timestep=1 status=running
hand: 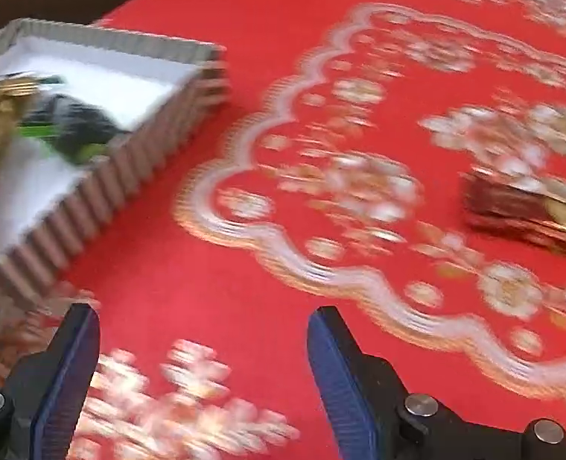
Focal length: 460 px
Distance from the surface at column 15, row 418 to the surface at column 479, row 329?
17.1 cm
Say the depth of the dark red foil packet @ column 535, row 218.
19.8 cm
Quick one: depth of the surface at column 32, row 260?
18.0 cm
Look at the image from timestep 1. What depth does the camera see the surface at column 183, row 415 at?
16.1 cm
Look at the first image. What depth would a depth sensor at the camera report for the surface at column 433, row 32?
32.5 cm
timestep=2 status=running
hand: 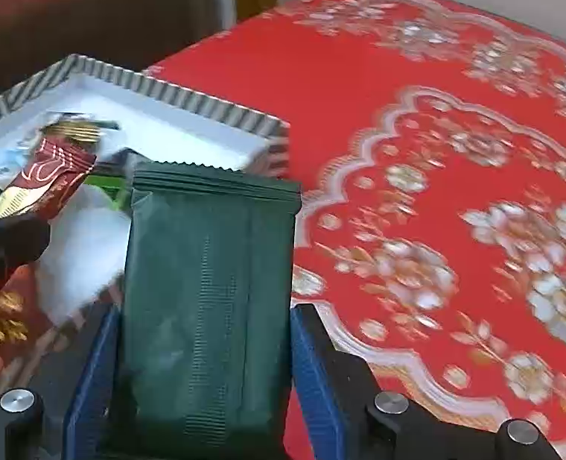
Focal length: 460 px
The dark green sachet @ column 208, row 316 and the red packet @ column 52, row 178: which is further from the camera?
the red packet
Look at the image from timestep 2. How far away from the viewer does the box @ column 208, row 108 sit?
30.3 cm
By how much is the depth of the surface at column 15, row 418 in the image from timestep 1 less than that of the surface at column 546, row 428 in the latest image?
11.6 cm
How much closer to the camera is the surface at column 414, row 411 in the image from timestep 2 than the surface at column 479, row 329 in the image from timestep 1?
10.1 cm
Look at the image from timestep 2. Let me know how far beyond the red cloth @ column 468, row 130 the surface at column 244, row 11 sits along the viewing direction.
40.4 cm
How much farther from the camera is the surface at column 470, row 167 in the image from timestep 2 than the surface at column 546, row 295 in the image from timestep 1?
13.1 cm
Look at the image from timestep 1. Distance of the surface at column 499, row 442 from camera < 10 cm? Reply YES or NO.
YES
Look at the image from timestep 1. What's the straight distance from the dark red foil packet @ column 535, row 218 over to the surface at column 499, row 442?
15.3 cm
